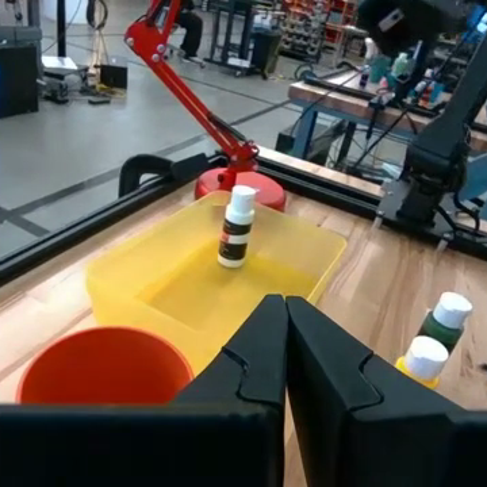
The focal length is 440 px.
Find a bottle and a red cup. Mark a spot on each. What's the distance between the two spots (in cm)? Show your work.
Bottle: at (241, 207), depth: about 50.2 cm
Red cup: at (111, 365), depth: about 26.5 cm
Offset in the image plane: about 14.1 cm
Depth offset = 50.2 - 26.5 = 23.7 cm
Distance = sqrt(offset in the image plane^2 + depth offset^2) = sqrt(14.1^2 + 23.7^2) = 27.6 cm
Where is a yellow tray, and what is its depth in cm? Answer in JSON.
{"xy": [163, 290], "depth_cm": 48.9}
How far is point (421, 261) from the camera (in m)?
0.655
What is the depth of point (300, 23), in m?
4.708
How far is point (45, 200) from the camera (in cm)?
226.1
